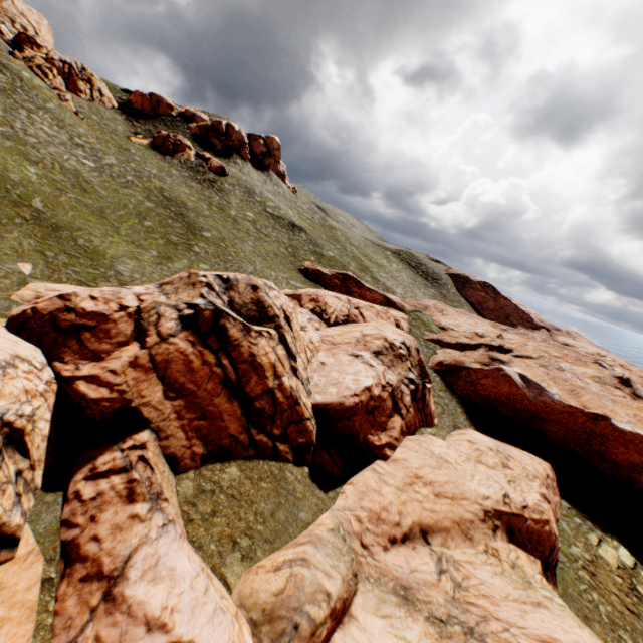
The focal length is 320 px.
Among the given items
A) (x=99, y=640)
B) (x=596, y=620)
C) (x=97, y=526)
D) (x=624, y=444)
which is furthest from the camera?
(x=624, y=444)

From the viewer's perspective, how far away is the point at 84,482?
44.0 ft

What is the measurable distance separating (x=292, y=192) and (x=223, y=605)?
72.5 metres

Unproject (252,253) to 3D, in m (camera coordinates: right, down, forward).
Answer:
(-8.66, -8.53, 40.44)

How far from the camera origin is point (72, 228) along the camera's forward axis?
26031 millimetres

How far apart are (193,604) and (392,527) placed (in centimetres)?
1122

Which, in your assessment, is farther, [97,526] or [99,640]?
[97,526]

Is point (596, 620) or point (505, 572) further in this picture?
point (596, 620)

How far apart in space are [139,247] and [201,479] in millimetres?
22506

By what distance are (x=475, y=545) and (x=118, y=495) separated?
788 inches

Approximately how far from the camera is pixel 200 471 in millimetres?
16547

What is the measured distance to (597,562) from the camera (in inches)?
1019

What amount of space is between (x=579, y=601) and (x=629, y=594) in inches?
289

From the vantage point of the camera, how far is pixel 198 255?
33312 millimetres

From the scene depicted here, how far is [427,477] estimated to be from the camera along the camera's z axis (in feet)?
70.3

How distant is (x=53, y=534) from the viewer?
12.1 meters

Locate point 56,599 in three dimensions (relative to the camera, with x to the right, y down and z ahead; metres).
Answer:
(-9.01, 9.45, 10.94)

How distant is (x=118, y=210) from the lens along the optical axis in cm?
3244

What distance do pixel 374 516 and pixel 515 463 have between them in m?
15.6

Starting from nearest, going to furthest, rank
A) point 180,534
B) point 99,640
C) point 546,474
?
point 99,640 < point 180,534 < point 546,474

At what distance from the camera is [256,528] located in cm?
1559

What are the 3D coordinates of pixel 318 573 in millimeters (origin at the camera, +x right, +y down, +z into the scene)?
(-105, 10568, 13500)

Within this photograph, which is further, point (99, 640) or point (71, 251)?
point (71, 251)
